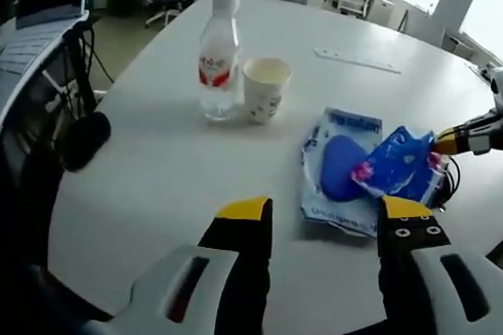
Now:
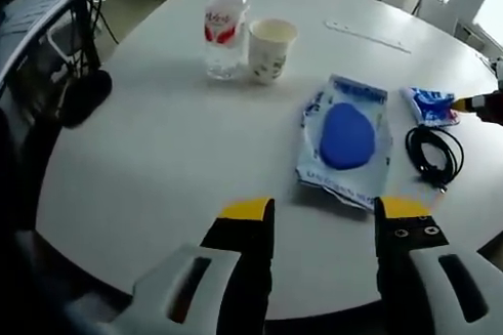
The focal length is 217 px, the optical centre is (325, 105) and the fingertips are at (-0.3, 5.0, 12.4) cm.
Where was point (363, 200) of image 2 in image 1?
[367, 229]
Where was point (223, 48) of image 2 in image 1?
[219, 91]
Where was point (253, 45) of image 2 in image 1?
[248, 86]
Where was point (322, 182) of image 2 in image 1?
[326, 217]
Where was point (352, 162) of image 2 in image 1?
[353, 192]
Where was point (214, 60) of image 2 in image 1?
[210, 103]
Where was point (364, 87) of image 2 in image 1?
[358, 118]
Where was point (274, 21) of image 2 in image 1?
[266, 60]
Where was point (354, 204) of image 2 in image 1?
[358, 234]
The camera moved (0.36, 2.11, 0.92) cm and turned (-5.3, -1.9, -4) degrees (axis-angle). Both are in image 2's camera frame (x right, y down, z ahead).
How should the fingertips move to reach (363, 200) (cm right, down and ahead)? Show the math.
Same point in image 1: (367, 229)
Lens distortion: too large to triangulate
Depth ≈ 21.5 cm
Right of the camera ≈ 4.2 cm
Down from the camera ≈ 10.2 cm
From the fingertips = (right, down, depth) - fingertips = (4.2, 10.2, 21.5) - (-0.3, 5.0, 12.4) = (4.5, 5.2, 9.1) cm
Would the fingertips close on that exact spot? no
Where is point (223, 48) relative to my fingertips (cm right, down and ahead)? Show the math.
Same point in image 1: (219, 91)
Lens distortion: too large to triangulate
Depth ≈ 24.6 cm
Right of the camera ≈ -12.8 cm
Down from the camera ≈ -7.1 cm
From the fingertips = (right, down, depth) - fingertips = (-12.8, -7.1, 24.6) - (-0.3, 5.0, 12.4) = (-12.5, -12.1, 12.2) cm
Would the fingertips close on that exact spot? no
